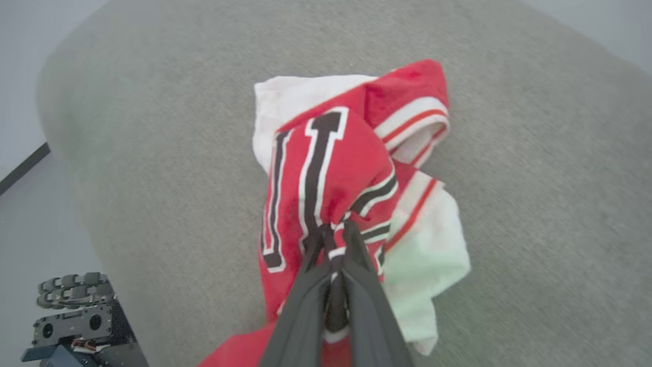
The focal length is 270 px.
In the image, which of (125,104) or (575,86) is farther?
(125,104)

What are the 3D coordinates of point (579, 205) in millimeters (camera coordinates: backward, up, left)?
(-174, -15, -173)

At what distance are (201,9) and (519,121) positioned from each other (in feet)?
1.15

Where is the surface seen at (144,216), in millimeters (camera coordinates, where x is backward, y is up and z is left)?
(-245, -30, 167)

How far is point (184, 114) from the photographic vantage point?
0.848 ft

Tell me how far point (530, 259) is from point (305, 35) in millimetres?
265

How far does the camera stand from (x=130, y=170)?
26.2 cm

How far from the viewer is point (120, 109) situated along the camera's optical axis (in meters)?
0.29

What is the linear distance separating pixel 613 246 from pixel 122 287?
1.266 feet

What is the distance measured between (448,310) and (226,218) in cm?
17.5

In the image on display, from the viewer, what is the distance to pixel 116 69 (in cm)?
30.7

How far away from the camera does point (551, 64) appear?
0.22 meters

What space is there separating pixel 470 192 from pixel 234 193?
18.1 centimetres

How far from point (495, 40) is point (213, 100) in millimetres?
268

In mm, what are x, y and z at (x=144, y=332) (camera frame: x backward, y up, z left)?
(-224, -127, 155)

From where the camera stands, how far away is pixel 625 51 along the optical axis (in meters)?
0.22

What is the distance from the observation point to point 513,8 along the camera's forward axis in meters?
0.25

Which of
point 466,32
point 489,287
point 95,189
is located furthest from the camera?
point 95,189

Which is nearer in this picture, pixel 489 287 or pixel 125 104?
pixel 489 287

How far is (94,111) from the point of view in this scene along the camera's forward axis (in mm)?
301

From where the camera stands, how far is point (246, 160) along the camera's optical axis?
0.23 meters

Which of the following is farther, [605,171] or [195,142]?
[195,142]

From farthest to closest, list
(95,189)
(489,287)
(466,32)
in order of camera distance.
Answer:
1. (95,189)
2. (466,32)
3. (489,287)
